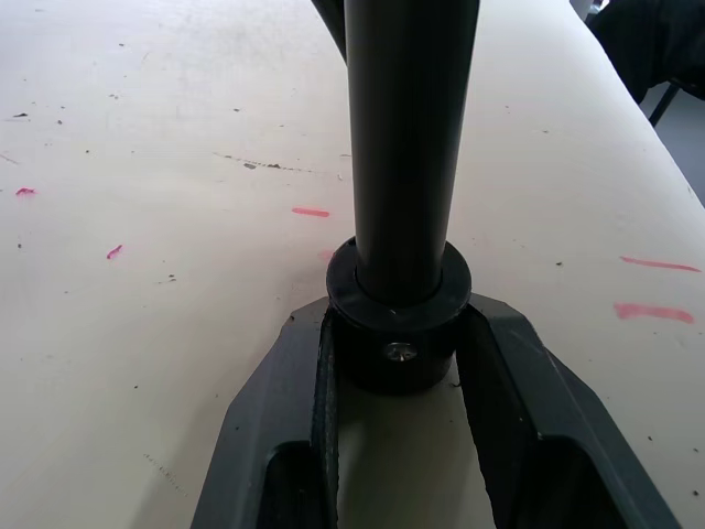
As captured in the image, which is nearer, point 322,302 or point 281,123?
point 322,302

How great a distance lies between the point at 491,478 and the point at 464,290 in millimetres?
32

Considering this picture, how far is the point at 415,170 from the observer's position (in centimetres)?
6.3

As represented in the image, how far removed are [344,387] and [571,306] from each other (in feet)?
0.220

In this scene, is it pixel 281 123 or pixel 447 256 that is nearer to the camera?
pixel 447 256

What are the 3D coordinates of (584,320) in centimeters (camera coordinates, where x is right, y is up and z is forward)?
(6.1, -1.5, 11.5)

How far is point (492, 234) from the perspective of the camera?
13.5 centimetres

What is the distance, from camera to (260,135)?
0.558 ft

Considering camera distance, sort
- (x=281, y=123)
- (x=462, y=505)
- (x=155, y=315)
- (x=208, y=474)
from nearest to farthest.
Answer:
(x=208, y=474)
(x=462, y=505)
(x=155, y=315)
(x=281, y=123)

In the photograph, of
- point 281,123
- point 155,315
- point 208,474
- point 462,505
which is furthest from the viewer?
point 281,123

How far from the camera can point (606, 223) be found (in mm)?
144

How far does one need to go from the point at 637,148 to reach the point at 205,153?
0.571 feet

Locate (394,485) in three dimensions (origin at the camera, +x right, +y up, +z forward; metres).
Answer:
(0.008, -0.043, 0.084)

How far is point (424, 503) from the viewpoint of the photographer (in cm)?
8.2

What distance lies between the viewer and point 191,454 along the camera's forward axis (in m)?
0.086

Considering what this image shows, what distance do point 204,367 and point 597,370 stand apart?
9.3 cm

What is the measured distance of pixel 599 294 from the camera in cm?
12.1

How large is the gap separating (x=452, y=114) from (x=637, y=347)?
3.43 inches

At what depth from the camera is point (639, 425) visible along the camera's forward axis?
3.73 inches

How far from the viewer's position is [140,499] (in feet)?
0.263

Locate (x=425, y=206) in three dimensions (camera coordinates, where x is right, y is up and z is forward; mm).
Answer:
(11, 9, 67)

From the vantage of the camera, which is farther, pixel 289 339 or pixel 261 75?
pixel 261 75

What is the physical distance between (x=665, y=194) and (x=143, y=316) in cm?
17.7
